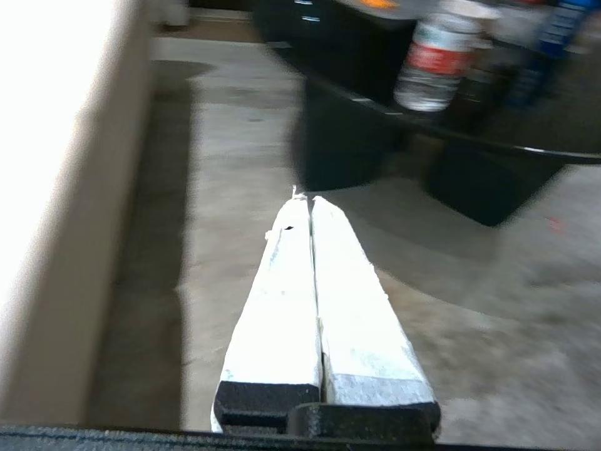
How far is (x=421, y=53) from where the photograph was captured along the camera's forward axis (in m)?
0.568

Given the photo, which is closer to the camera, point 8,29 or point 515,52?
point 8,29

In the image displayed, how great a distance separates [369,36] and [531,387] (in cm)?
74.4

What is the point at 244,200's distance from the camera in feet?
3.374

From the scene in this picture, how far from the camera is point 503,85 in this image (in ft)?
2.380

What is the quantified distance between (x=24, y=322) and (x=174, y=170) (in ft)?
2.569

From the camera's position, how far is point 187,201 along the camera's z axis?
0.993 meters

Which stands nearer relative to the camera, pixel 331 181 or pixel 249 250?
pixel 249 250

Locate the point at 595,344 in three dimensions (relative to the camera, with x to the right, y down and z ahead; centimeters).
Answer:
(62.4, 25.4, 90.4)

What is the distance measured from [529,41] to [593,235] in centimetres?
60.1

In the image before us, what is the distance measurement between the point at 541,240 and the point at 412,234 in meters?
0.353

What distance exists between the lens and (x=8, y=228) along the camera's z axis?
0.360m

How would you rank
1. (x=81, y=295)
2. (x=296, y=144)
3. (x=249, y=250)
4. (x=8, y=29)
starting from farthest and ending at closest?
(x=296, y=144) → (x=249, y=250) → (x=8, y=29) → (x=81, y=295)

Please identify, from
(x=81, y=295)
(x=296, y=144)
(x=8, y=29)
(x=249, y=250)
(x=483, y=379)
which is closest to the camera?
(x=81, y=295)

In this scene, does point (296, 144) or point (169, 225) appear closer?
point (169, 225)

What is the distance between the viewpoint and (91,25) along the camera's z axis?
66.1 centimetres

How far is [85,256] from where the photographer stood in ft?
1.638

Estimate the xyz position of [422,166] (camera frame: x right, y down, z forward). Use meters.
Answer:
(0.357, -0.173, 1.237)

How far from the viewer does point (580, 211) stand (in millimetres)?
1220

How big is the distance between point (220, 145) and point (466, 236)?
71.2 cm

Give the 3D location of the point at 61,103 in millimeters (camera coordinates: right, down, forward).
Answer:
(-314, -161, 510)

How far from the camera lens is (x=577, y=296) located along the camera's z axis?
991 mm

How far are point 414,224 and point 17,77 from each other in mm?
890
